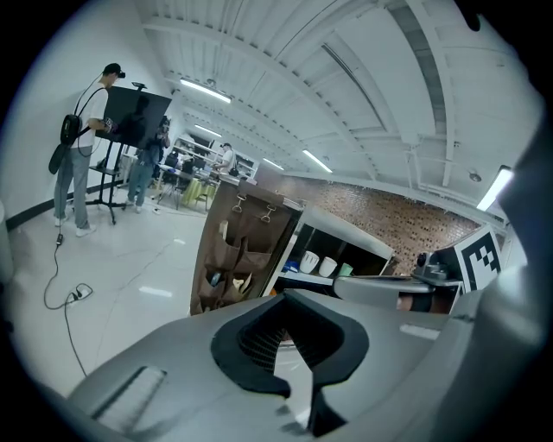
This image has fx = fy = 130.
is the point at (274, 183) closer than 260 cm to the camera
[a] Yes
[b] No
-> [b] No
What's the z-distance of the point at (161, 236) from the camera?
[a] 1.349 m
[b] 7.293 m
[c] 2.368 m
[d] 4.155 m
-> [a] 1.349 m
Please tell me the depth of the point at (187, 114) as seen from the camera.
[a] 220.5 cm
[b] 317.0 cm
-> [b] 317.0 cm
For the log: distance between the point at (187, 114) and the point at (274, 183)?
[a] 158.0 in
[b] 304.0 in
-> [a] 158.0 in
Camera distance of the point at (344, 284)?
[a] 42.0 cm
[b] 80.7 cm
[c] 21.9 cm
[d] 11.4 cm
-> [d] 11.4 cm
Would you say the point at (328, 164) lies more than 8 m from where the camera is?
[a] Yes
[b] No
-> [b] No
